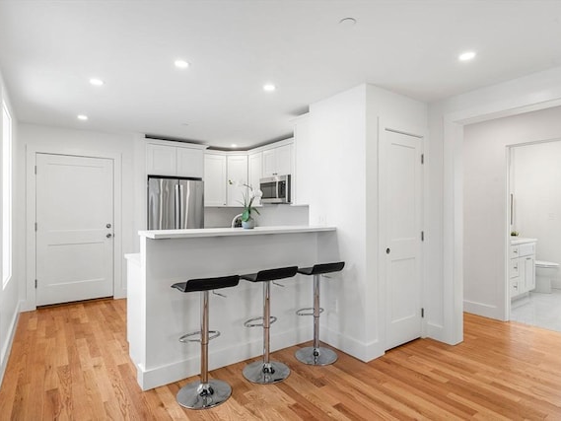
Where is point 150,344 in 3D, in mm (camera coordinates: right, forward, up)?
(-964, 2544, -994)

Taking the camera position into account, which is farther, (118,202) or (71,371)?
(118,202)

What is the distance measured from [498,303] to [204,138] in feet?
14.7

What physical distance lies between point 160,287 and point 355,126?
6.98ft

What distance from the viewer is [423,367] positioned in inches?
113

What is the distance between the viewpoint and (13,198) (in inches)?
156

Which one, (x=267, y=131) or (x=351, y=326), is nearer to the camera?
(x=351, y=326)

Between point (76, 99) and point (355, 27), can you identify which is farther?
point (76, 99)

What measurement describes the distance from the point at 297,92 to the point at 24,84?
2.45 meters

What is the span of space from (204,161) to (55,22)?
3.76m

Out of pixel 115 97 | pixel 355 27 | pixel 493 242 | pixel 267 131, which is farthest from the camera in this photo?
pixel 267 131

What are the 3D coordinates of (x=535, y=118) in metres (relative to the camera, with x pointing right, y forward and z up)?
(2.85, 3.82, 1.02)

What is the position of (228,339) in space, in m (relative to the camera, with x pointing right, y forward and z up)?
(-0.45, 2.93, -1.10)

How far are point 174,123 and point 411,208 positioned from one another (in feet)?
9.99

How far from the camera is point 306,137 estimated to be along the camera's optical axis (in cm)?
388

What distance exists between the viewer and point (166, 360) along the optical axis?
261cm

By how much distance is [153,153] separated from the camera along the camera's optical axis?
506cm

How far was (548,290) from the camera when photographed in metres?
5.36

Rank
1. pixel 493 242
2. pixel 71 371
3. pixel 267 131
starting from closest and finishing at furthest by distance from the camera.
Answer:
pixel 71 371
pixel 493 242
pixel 267 131

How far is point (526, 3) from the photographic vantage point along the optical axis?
1.84 meters

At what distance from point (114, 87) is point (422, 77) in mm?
2690

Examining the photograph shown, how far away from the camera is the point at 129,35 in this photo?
7.10ft

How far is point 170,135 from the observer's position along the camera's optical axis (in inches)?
200
